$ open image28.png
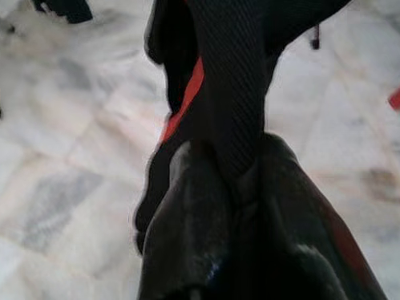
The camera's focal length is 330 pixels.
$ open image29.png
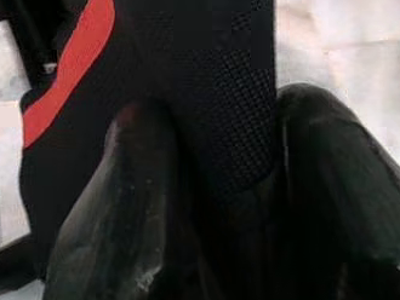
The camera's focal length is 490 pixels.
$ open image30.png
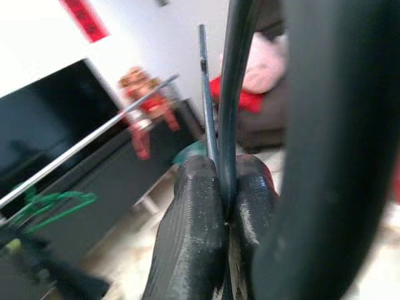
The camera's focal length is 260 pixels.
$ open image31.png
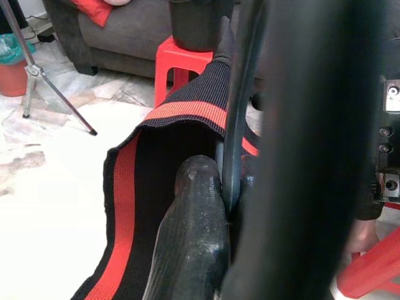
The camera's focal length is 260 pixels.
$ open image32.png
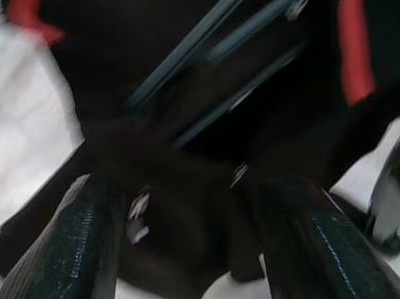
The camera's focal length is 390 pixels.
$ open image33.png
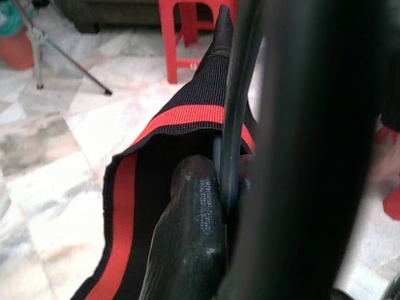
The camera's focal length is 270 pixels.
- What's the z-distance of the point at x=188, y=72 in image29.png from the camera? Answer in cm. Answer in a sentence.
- The depth is 7.5 centimetres.
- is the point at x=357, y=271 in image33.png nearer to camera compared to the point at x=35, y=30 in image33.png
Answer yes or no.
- yes
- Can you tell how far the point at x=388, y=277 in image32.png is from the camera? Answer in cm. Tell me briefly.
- 6.4 centimetres or so.
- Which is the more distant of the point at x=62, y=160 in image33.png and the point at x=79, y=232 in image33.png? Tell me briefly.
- Looks like the point at x=62, y=160 in image33.png.
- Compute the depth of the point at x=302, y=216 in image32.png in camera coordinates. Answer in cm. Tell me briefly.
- Somewhere near 7.5 centimetres.
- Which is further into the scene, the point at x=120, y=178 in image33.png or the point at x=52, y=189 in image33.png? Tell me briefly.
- Farther: the point at x=52, y=189 in image33.png
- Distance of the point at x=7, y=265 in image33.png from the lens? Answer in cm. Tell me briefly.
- Depth: 81.9 centimetres.
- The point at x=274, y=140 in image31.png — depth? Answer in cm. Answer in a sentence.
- The point at x=274, y=140 in image31.png sits about 6.6 centimetres away.
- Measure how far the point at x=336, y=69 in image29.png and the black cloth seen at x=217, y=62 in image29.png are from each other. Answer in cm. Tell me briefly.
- Best guess: 88.3 centimetres.
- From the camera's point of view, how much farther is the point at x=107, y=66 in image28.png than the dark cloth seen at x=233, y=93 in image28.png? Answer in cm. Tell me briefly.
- Close to 100.3 centimetres.
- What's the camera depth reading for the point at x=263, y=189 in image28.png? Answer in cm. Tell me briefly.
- Roughly 6.5 centimetres.
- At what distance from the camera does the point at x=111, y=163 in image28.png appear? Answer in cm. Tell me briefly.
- 86.5 centimetres, roughly.
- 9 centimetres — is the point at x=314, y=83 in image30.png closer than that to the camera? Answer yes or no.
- yes
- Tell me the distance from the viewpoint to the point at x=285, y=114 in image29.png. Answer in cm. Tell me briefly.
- 7.5 centimetres or so.
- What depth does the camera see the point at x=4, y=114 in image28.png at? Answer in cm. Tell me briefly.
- 96.3 centimetres from the camera.
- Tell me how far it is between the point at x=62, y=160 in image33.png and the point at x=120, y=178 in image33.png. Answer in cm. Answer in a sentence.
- It comes to 103.9 centimetres.
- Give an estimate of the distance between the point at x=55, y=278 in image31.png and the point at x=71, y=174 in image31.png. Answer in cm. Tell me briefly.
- Estimated: 39.5 centimetres.
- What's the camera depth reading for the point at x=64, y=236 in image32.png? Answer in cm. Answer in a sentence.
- The camera is 6.3 centimetres from the point at x=64, y=236 in image32.png.
